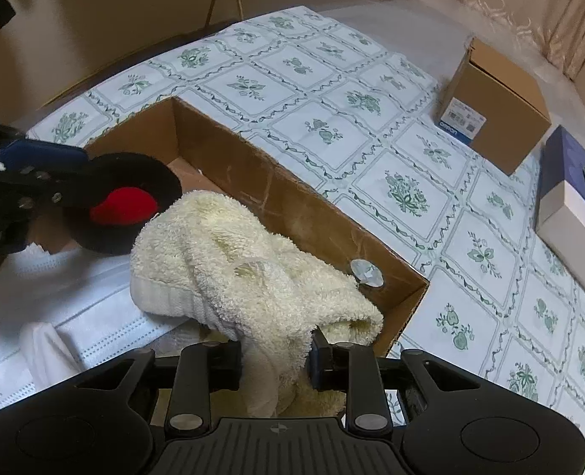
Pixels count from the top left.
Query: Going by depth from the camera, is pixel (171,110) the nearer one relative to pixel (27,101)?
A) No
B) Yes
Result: B) Yes
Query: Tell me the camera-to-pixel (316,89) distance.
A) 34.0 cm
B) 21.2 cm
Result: A) 34.0 cm
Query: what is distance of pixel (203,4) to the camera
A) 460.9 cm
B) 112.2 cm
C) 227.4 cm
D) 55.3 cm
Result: B) 112.2 cm
